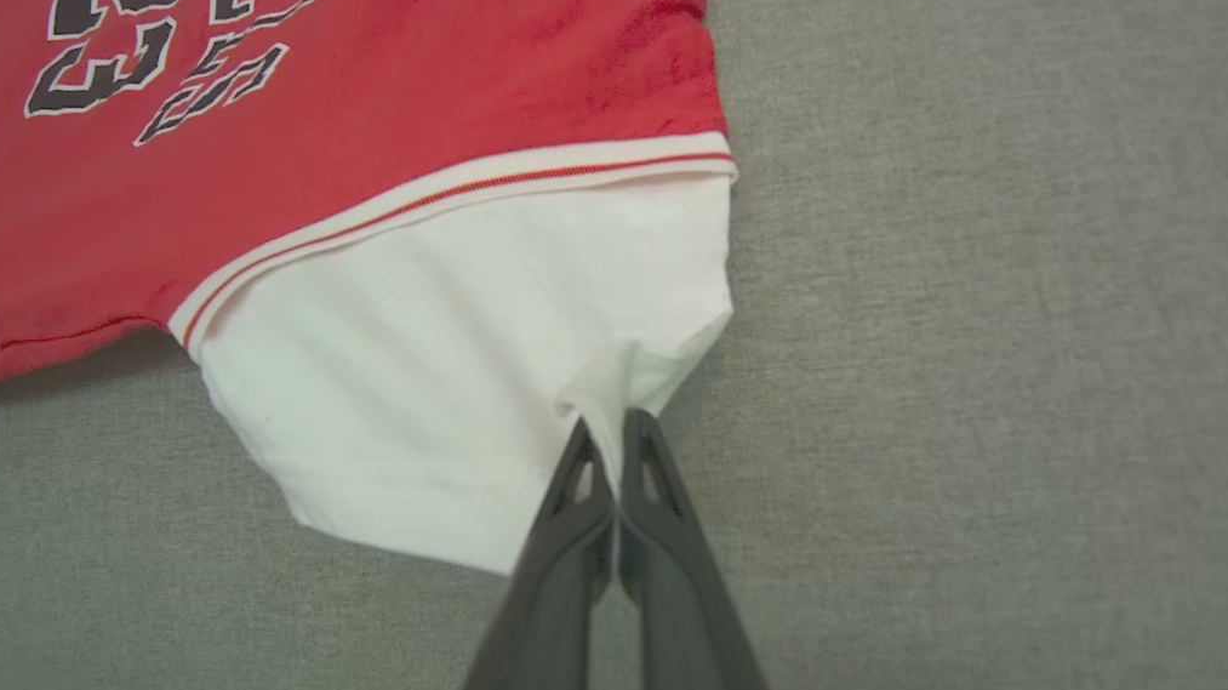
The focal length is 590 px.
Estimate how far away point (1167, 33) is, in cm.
16.7
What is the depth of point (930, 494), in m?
0.154
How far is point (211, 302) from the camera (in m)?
0.179
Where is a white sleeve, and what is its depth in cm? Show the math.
Pixel: (432, 372)
Edge pixels: (258, 465), (731, 307)
Size in pixels = √((731 - 258)² + (465 - 307)²) = 499 px
Physical size ≈ 14.7 cm
Distance from the camera = focal length × physical size / size in pixels = 590 × 14.7 / 499 = 17.4 cm
